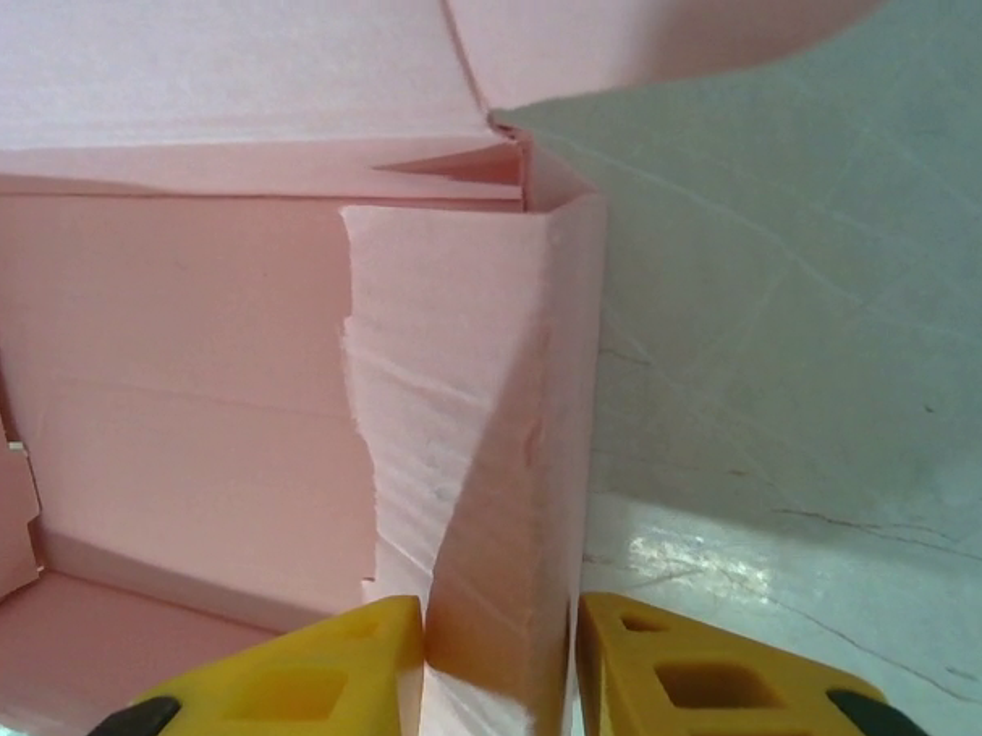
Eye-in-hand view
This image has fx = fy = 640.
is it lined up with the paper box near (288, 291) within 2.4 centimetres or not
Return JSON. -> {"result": false}
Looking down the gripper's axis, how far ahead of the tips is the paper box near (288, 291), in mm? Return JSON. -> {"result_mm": 45}
